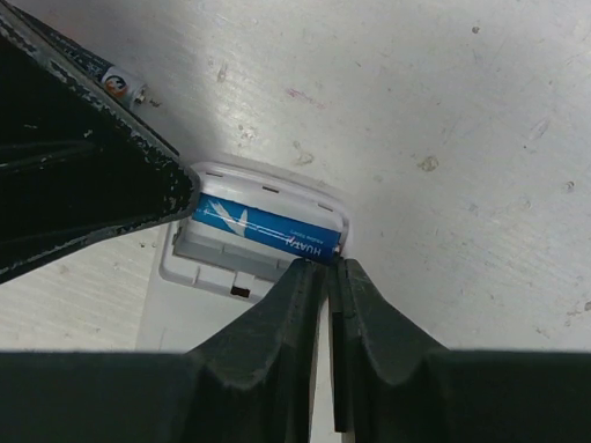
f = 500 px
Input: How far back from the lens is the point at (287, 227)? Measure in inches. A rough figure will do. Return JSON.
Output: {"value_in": 6}
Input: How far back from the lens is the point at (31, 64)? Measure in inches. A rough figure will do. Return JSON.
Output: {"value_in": 4}
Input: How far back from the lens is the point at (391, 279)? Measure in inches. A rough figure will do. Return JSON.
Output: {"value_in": 6}
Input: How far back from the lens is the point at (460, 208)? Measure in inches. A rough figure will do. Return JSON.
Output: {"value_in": 6}
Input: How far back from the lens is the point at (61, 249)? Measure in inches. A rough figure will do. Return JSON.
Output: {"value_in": 5}
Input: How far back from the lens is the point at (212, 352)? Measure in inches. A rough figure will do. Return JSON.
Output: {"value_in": 3}
